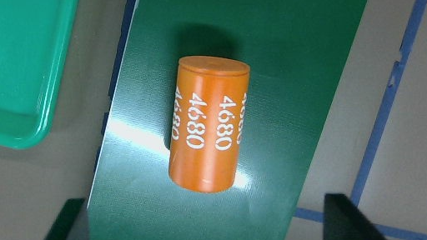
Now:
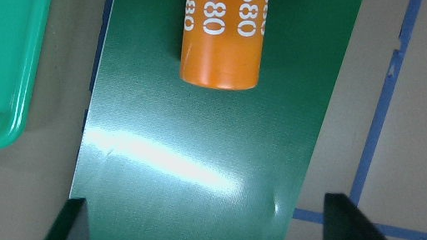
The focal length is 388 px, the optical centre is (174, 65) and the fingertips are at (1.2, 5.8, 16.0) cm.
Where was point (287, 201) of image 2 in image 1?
[285, 207]
